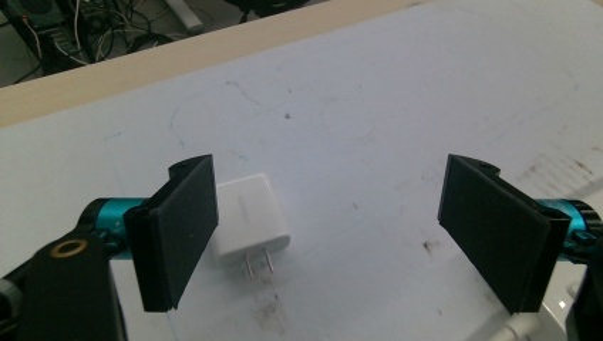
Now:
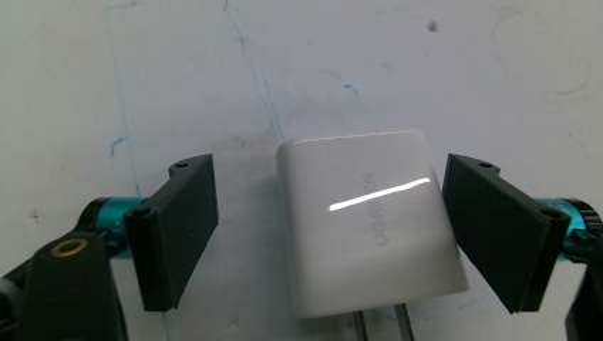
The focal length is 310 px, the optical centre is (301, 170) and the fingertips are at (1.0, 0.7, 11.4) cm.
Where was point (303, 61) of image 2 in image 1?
[216, 148]
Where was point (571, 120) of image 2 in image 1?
[364, 153]
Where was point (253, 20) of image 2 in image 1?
[187, 131]
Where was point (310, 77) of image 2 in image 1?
[220, 155]
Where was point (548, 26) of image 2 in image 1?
[351, 104]
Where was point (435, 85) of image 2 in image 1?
[290, 148]
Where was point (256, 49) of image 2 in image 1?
[191, 146]
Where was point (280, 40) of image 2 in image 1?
[203, 139]
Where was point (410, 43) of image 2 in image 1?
[275, 127]
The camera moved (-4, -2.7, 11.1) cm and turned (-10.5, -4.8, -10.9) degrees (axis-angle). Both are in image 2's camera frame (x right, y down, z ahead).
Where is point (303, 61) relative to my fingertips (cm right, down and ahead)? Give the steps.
In image 1: (216, 148)
Lens distortion: small
Without the rotation = (216, 148) rotated by (10.5, 4.8, 10.9) degrees = (252, 77)
Disparity in x = 252 - 303 = -51 px
Pixels from centre = 252 - 301 = -49 px
Depth = (focal length * move right - pixels from centre * move ahead) / disparity = (310 * (-4) - (-49) * 11.1) / (-51) = (-1240 - (-543.9)) / (-51) = -696.1 / (-51) = 13.6 cm
Right of the camera = (x - centre x) * depth / focal length = (303 - 301) * 13.6 / 310 = 0.1 cm
Down from the camera = (y - centre y) * depth / focal length = (61 - 170) * 13.6 / 310 = -4.8 cm
Offset = (right, down, depth) - fingertips = (0.1, -4.8, 13.6) - (1.0, 0.7, 11.4) = (-0.9, -5.5, 2.2) cm
Between the fingers? no
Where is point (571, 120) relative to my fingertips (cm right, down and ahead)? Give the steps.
In image 1: (364, 153)
Lens distortion: small
Without the rotation = (364, 153) rotated by (10.5, 4.8, 10.9) degrees = (401, 110)
Disparity in x = 401 - 571 = -170 px
Pixels from centre = 401 - 301 = 100 px
Depth = (focal length * move right - pixels from centre * move ahead) / disparity = (310 * (-4) - 100 * 11.1) / (-170) = (-1240 - 1110) / (-170) = -2350 / (-170) = 13.8 cm
Right of the camera = (x - centre x) * depth / focal length = (571 - 301) * 13.8 / 310 = 12.0 cm
Down from the camera = (y - centre y) * depth / focal length = (120 - 170) * 13.8 / 310 = -2.2 cm
Offset = (right, down, depth) - fingertips = (12.0, -2.2, 13.8) - (1.0, 0.7, 11.4) = (11.0, -2.9, 2.4) cm
Between the fingers? no
